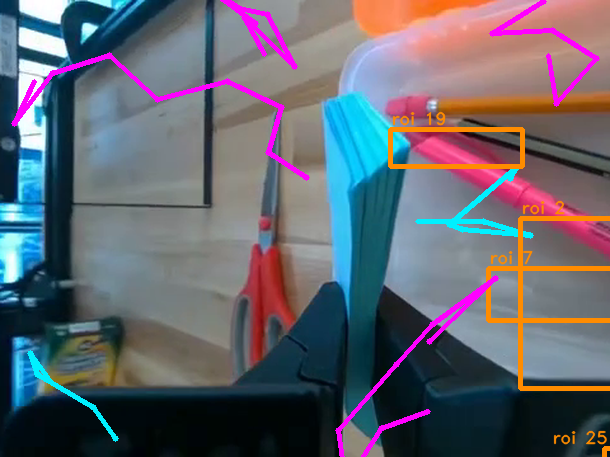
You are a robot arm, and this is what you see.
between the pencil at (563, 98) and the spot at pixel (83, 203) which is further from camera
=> the spot at pixel (83, 203)
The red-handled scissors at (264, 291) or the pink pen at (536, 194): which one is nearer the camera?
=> the pink pen
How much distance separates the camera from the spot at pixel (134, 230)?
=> 47.5 cm
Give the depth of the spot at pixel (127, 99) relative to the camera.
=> 49.0 cm
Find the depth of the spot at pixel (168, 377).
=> 40.7 cm
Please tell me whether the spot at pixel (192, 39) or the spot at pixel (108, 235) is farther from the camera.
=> the spot at pixel (108, 235)
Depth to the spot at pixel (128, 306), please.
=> 48.1 cm
